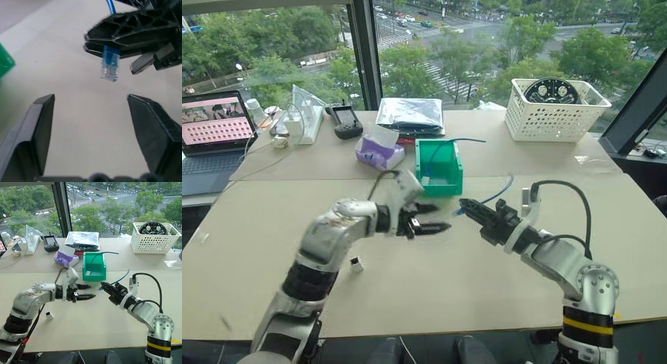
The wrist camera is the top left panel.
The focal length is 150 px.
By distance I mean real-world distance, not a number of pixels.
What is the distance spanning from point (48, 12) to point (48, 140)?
373 mm

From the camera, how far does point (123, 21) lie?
112 mm

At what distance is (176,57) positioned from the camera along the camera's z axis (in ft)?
0.424

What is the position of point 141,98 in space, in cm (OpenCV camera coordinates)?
(3.0, 0.5, 9.1)

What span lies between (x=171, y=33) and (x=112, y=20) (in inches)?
1.92

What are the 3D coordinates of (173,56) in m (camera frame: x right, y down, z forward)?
(0.070, -0.030, 0.130)

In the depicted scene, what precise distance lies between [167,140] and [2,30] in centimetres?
31.8

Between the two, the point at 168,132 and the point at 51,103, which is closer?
the point at 168,132

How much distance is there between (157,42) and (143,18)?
23 millimetres

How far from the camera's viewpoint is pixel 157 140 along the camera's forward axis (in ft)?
0.230

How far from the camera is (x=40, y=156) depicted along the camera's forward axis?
66 millimetres

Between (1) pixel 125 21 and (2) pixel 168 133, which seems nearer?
(2) pixel 168 133

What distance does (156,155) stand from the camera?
71mm

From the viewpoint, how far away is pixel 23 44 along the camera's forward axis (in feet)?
0.889

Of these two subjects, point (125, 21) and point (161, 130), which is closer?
point (161, 130)

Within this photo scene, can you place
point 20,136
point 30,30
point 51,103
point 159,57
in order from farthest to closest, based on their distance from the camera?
point 30,30 > point 159,57 > point 51,103 > point 20,136

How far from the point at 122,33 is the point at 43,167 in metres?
0.100

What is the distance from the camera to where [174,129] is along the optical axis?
6.7cm

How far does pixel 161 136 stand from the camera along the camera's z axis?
0.224ft

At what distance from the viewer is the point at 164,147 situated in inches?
2.60

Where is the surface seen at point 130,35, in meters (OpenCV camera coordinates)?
(0.028, -0.039, 0.108)

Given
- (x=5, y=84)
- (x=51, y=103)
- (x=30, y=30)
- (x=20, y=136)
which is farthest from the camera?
(x=30, y=30)

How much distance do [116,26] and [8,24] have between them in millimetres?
269
